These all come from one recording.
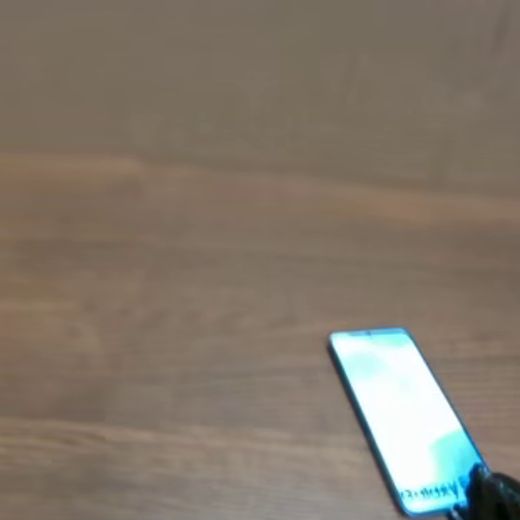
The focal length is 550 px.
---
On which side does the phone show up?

right

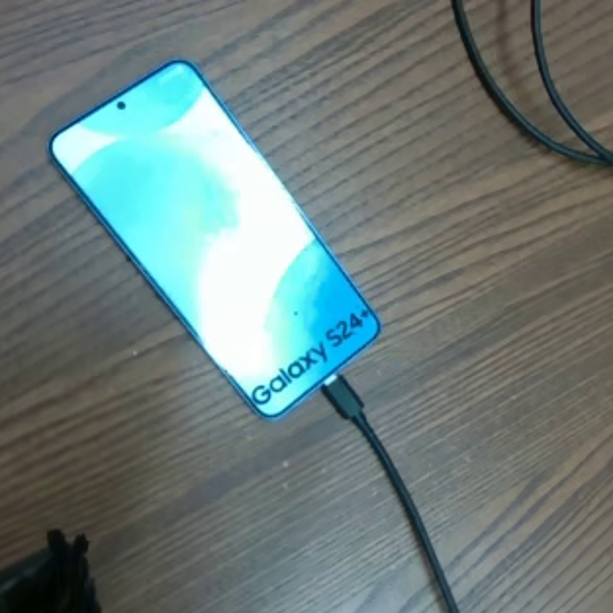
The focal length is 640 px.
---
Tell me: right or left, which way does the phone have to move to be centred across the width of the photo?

right

